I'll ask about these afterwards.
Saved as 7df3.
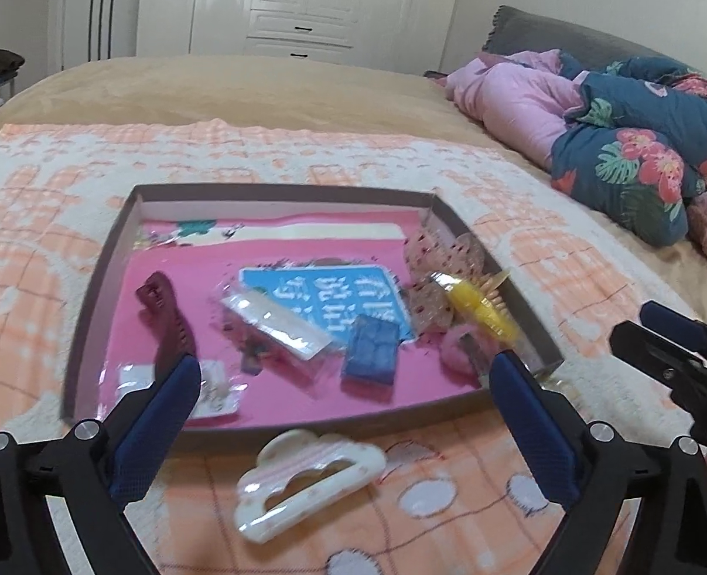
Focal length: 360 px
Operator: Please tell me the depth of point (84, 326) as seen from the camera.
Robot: 16.3cm
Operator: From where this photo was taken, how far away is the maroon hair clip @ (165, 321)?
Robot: 19.0cm
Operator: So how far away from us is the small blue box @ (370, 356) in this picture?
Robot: 20.9cm
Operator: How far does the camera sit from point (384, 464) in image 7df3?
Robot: 15.8cm
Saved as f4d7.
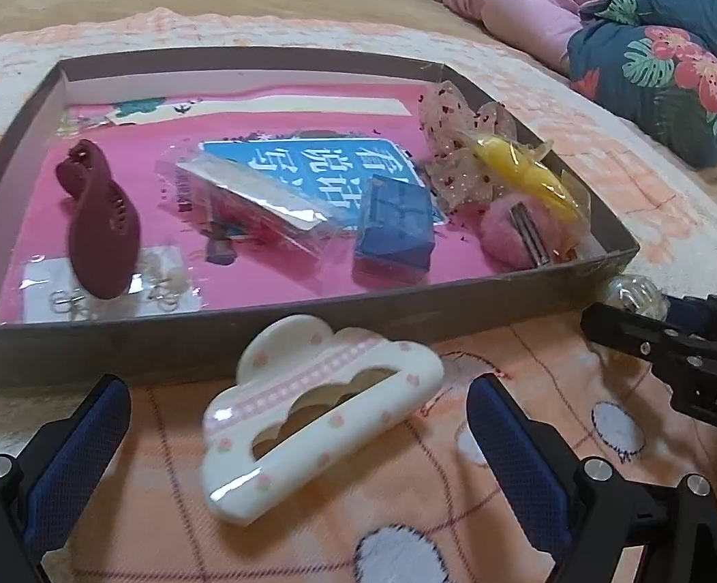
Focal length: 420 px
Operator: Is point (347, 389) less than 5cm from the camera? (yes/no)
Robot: No
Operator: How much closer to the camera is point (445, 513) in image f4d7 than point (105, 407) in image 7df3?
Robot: 4.7cm
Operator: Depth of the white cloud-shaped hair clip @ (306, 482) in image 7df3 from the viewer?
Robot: 15.2cm
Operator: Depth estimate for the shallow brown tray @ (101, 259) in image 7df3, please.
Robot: 19.9cm
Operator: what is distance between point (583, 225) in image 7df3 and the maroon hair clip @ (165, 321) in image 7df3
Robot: 59.7cm
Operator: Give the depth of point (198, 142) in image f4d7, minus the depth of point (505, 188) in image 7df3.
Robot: -32.7cm
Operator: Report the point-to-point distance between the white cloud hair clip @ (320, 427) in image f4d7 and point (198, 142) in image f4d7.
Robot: 18.7cm
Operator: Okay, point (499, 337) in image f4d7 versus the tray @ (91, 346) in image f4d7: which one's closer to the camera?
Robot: The tray @ (91, 346) in image f4d7
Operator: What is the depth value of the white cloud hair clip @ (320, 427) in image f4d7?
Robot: 10.1cm
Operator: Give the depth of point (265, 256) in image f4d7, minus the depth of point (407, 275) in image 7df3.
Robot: -14.2cm
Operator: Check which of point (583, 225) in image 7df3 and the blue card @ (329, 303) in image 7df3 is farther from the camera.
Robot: Point (583, 225) in image 7df3
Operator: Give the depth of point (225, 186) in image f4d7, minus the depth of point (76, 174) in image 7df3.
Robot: -16.0cm
